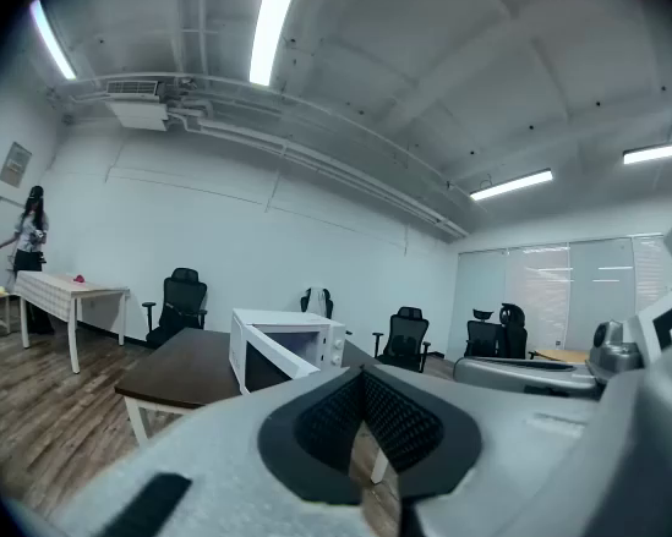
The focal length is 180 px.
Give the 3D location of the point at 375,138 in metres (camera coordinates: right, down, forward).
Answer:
(0.566, -2.027, 2.514)

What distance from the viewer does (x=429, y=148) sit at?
8.616 feet

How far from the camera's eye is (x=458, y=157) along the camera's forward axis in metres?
2.546

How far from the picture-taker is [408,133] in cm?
248.1

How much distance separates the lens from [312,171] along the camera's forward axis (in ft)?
8.935

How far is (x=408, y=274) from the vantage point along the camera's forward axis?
3.297m

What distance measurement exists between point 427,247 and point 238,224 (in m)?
3.434

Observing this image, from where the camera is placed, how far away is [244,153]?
234.5 cm

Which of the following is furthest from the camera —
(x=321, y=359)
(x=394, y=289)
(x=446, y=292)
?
(x=446, y=292)

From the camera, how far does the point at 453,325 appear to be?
3.335 m

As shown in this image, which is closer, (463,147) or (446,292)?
(463,147)

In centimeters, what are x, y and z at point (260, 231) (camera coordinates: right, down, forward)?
(-101.7, -49.5, 239.8)

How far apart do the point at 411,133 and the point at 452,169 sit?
40.37 inches

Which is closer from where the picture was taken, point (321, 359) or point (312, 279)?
point (321, 359)

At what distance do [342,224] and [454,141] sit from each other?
2289 millimetres

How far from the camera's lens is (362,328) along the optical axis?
2872 millimetres

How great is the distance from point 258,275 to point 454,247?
12.955ft

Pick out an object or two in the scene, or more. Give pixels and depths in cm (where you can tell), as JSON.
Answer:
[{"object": "microwave", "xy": [287, 337], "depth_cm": 84.7}, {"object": "person", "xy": [31, 241]}]
